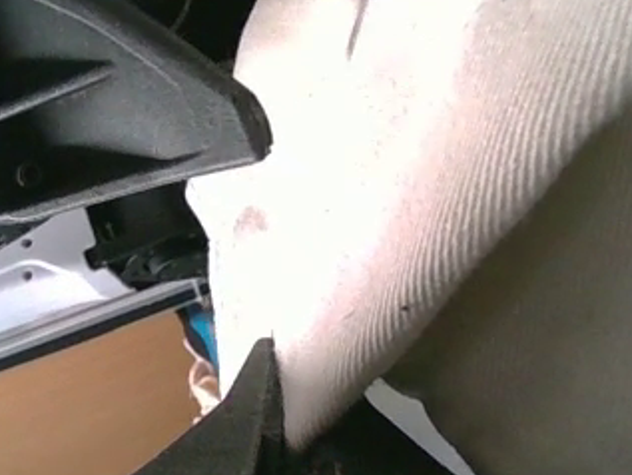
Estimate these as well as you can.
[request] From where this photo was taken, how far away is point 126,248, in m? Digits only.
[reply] 0.435
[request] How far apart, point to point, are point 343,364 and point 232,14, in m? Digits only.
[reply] 0.164
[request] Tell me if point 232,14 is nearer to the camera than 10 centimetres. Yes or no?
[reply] No.
